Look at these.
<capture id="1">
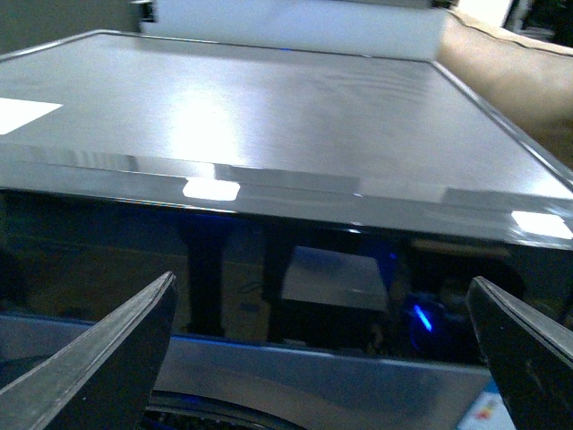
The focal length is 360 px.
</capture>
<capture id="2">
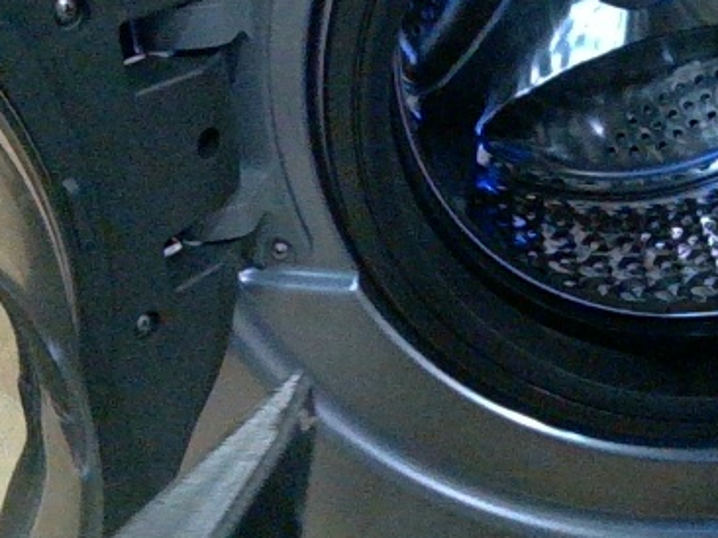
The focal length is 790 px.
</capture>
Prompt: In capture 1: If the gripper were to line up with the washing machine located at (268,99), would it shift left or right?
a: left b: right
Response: a: left

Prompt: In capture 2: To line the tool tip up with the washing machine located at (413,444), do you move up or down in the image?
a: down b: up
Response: a: down

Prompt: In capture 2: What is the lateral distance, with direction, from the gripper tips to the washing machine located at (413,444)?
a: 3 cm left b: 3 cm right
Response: a: 3 cm left

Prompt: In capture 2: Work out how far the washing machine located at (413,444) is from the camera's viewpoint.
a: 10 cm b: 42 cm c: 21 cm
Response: b: 42 cm

